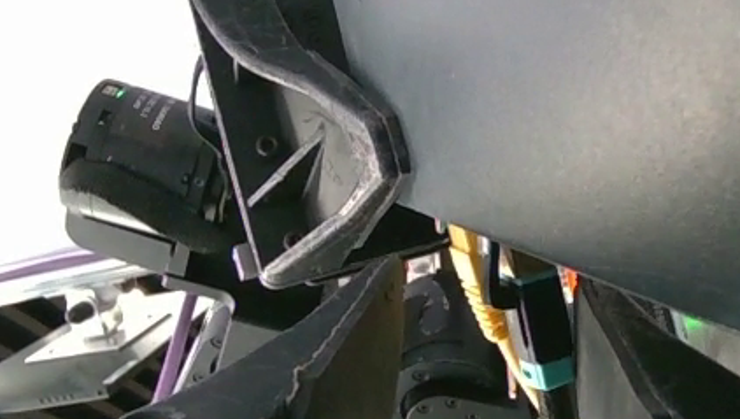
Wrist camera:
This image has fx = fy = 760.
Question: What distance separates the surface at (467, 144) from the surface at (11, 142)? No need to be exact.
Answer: 26 inches.

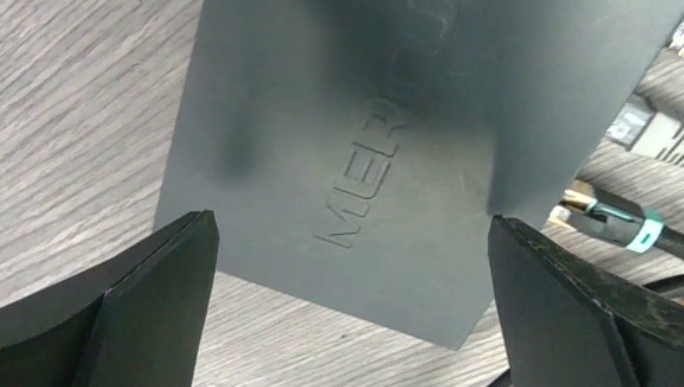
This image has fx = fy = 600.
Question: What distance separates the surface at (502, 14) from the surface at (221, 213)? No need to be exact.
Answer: 4 inches.

